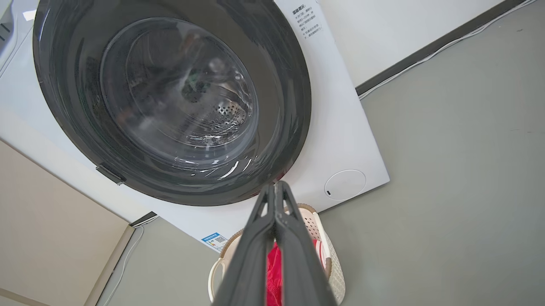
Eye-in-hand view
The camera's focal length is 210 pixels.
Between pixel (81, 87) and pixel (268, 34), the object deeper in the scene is pixel (81, 87).
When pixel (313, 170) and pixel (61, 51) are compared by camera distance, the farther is pixel (313, 170).
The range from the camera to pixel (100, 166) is 43.8 centimetres.
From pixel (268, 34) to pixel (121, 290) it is 122.1 centimetres.
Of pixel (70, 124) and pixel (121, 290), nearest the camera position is pixel (70, 124).
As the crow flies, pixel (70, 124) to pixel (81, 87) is 8.1 centimetres.
